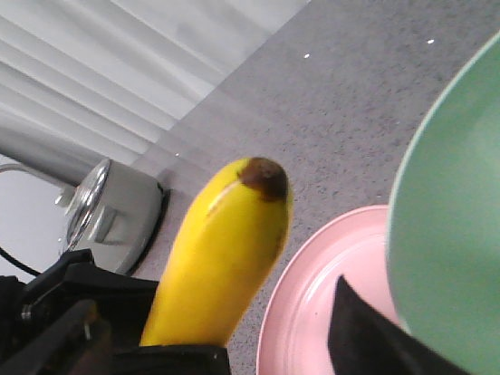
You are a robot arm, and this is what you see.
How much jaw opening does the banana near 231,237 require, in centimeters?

About 3.8 centimeters.

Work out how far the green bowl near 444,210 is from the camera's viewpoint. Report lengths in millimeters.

Somewhere near 220 millimeters.

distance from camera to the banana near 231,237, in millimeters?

The banana near 231,237 sits about 154 millimeters away.

